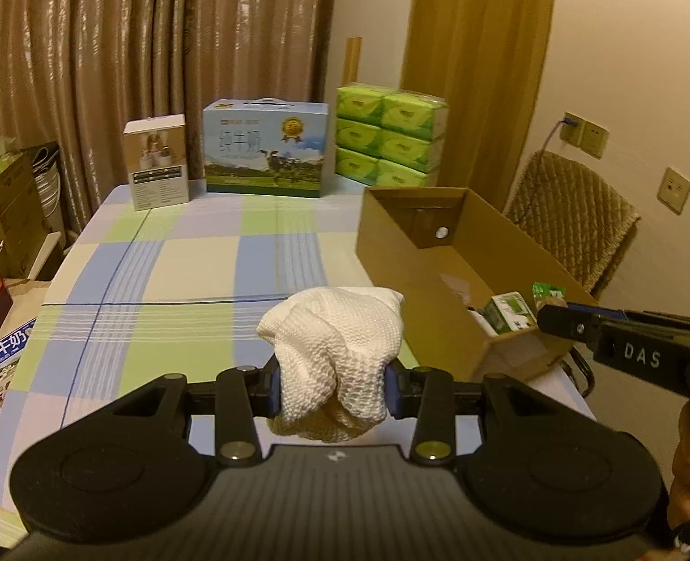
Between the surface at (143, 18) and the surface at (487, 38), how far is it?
Approx. 136.3cm
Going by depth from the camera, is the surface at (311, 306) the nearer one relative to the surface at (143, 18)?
Yes
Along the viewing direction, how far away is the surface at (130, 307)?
Approx. 42.1cm
